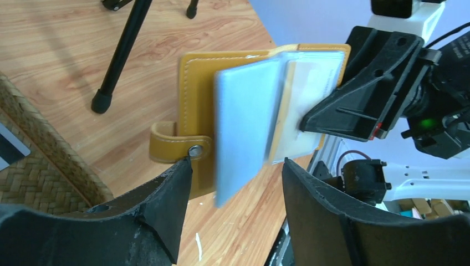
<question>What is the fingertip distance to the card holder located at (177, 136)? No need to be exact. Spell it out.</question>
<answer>Forty millimetres</answer>
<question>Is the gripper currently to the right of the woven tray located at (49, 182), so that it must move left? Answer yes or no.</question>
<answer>Yes</answer>
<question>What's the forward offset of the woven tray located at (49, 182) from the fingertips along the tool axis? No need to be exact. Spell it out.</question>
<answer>Twenty-five millimetres</answer>
